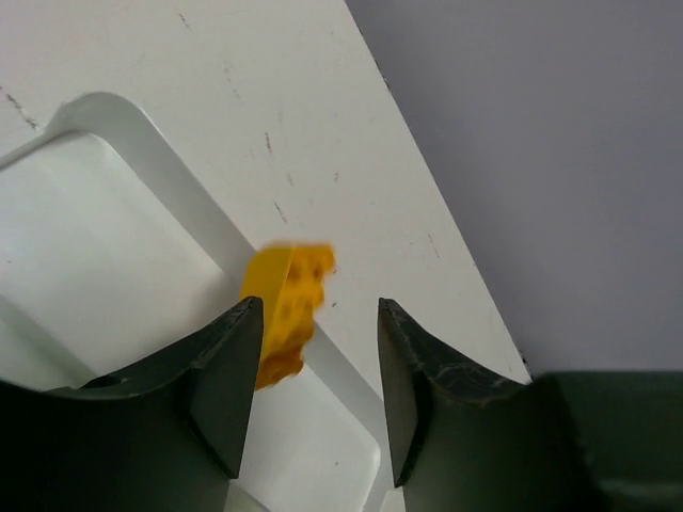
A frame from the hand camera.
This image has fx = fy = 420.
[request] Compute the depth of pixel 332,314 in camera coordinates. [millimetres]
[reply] 273
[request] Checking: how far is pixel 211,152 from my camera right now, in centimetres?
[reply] 23
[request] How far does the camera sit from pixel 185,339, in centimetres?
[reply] 10
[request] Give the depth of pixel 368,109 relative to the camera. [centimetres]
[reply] 35
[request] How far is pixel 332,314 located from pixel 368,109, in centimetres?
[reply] 18
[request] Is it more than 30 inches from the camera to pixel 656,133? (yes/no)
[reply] No
